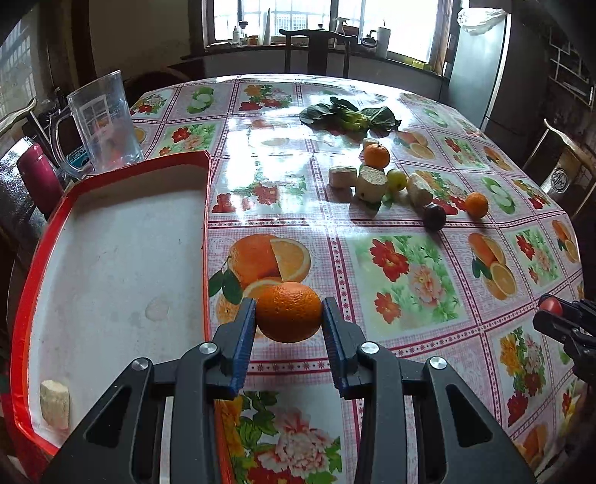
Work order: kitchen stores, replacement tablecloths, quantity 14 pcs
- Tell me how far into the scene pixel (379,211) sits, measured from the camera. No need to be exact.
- Around 23 centimetres
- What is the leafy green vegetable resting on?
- The table with the patterned tablecloth
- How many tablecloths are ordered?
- 14 pcs
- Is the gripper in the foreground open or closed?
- Partly open, around an orange fruit
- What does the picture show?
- A black gripper is at an orange fruit over a table with a fruit-and-flower patterned cloth, a red-rimmed white tray, a glass mug, leafy greens and several small pieces of produce.
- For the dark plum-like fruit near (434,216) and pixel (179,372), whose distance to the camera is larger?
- The dark plum-like fruit near (434,216)
